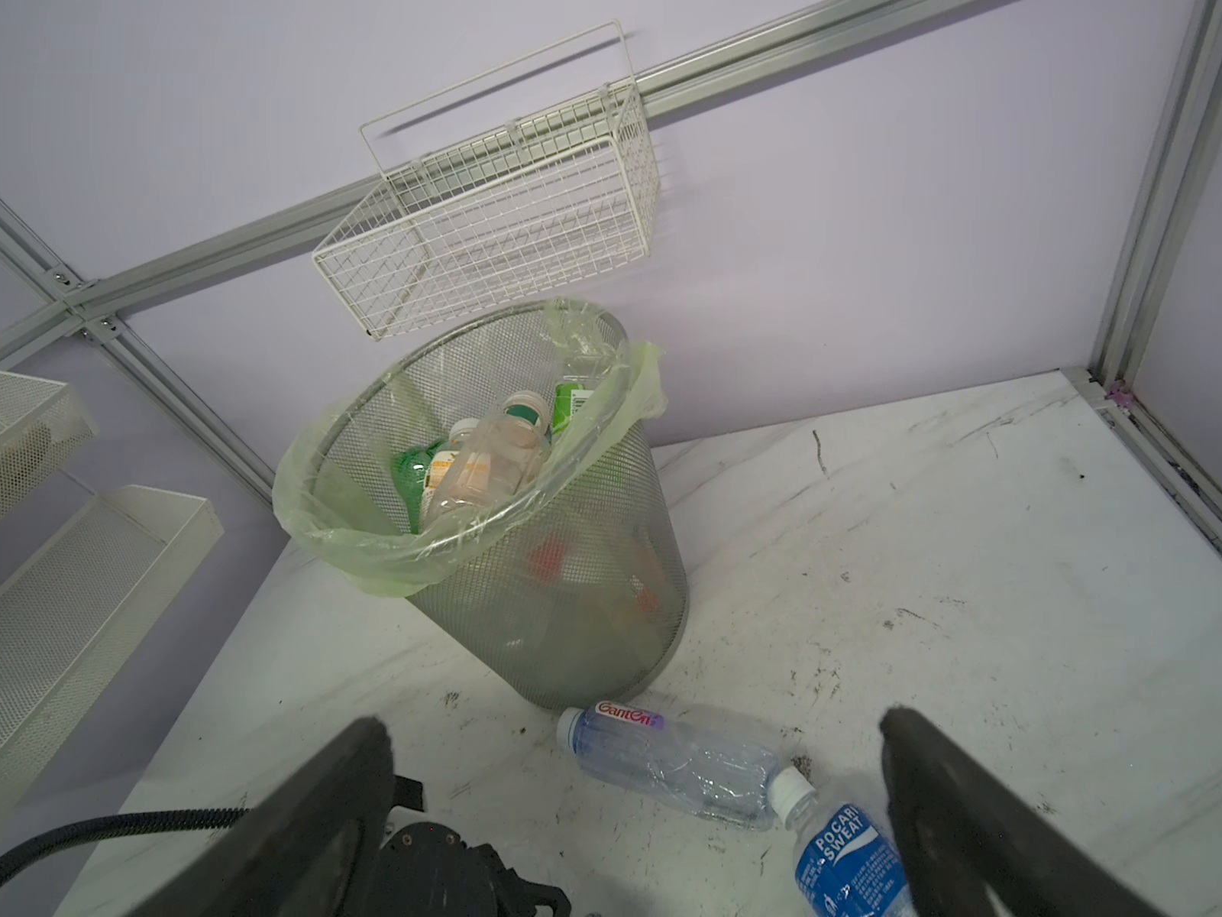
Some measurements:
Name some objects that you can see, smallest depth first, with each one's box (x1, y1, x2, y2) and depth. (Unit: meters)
clear plastic bottle: [769, 767, 915, 917], 0.313 m
clear plastic bottle: [423, 391, 549, 530], 0.353 m
mesh trash can: [275, 300, 688, 709], 0.367 m
green plastic wrapper: [273, 300, 667, 597], 0.390 m
clear plastic bottle: [557, 701, 781, 830], 0.392 m
clear plastic bottle: [420, 418, 480, 518], 0.407 m

